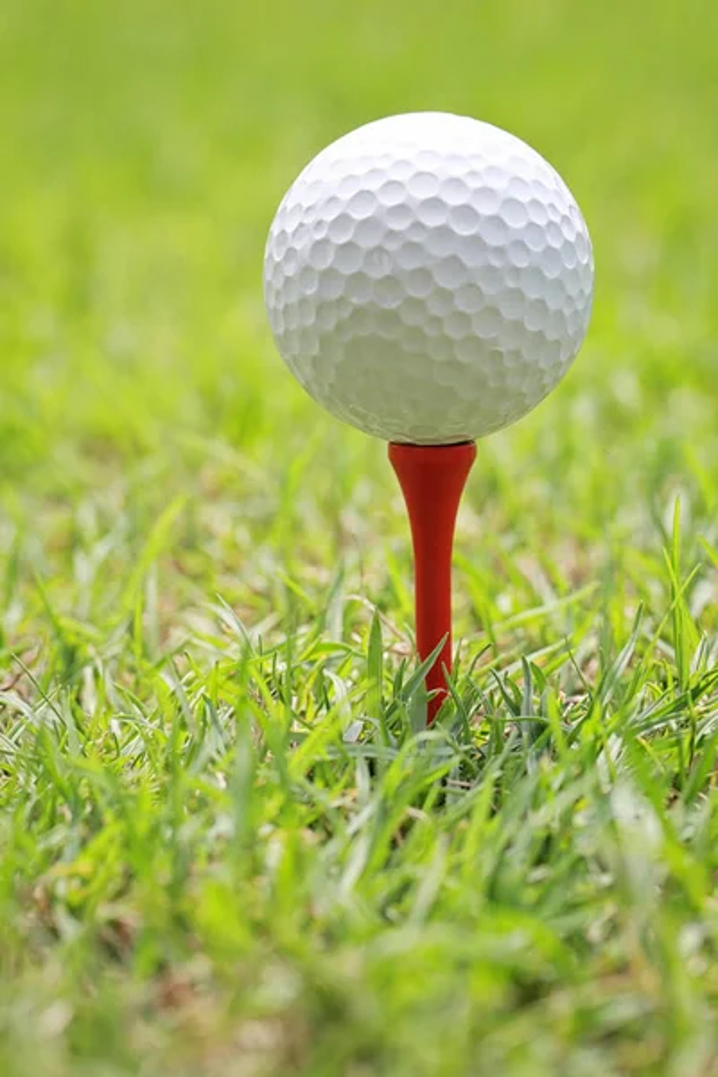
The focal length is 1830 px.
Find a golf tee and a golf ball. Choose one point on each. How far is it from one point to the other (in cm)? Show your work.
Golf tee: at (433, 542), depth: about 25.0 cm
Golf ball: at (429, 279), depth: about 23.1 cm
Difference across the image: about 3.3 cm
Depth difference = 25.0 - 23.1 = 1.9 cm
Distance = sqrt(difference across the image^2 + depth difference^2) = sqrt(3.3^2 + 1.9^2) = 3.8 cm
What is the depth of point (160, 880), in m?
0.216
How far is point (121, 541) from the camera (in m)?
0.319
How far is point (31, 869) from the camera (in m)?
0.218
